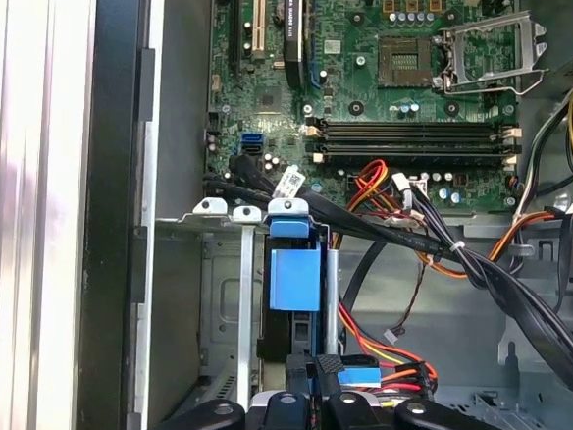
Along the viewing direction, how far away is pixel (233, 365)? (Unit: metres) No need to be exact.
The depth is 0.31 m.
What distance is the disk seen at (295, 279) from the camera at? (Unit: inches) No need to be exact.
Looks like 7 in.
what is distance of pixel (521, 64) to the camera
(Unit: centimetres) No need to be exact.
Around 29 cm.
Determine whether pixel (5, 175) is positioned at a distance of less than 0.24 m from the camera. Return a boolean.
False
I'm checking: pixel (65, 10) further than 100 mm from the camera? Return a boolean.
True
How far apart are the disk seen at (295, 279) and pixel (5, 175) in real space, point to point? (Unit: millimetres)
About 320 mm apart.
